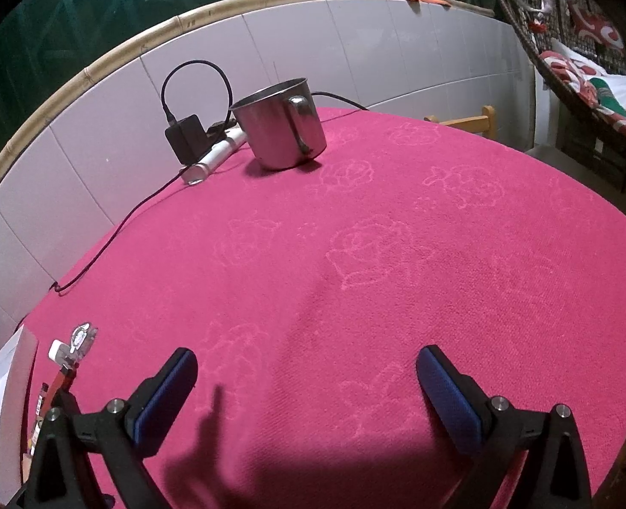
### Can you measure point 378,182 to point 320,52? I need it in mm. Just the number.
425

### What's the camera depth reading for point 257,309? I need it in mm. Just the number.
160

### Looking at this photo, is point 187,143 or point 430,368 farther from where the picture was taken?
point 187,143

